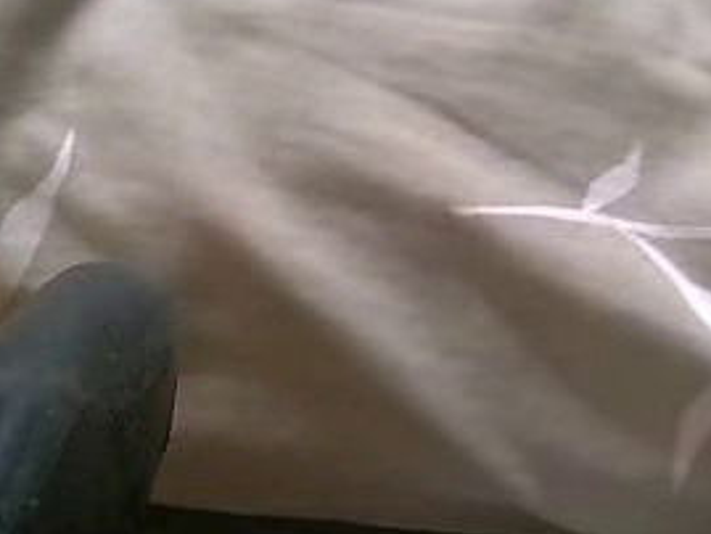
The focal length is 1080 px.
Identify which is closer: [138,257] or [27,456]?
[27,456]

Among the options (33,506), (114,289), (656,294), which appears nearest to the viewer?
(33,506)

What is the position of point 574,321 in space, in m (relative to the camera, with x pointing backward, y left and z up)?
(-0.225, -0.046, -0.011)

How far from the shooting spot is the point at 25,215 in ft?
0.760

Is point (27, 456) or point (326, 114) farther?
point (326, 114)

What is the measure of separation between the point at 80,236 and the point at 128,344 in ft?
0.482

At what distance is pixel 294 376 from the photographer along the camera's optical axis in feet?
0.766

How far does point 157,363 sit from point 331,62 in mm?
144

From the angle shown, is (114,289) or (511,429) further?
(511,429)

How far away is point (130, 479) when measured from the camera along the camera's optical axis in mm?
86

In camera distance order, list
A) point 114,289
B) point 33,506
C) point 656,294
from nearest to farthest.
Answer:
point 33,506 < point 114,289 < point 656,294

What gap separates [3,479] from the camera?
0.067m

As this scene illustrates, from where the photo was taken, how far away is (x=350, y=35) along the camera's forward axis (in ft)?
0.755

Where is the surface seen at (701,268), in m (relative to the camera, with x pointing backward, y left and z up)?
(-0.221, -0.073, 0.000)

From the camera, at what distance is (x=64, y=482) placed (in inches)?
2.81

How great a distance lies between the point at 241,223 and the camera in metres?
0.227

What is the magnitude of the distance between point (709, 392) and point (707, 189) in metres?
0.044

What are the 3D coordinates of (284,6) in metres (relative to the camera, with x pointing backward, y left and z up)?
(-0.232, 0.015, 0.056)

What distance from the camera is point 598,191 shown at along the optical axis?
224 millimetres

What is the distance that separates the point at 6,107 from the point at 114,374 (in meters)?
0.163

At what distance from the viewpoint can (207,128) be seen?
0.752ft

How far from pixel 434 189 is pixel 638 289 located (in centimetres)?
4.8
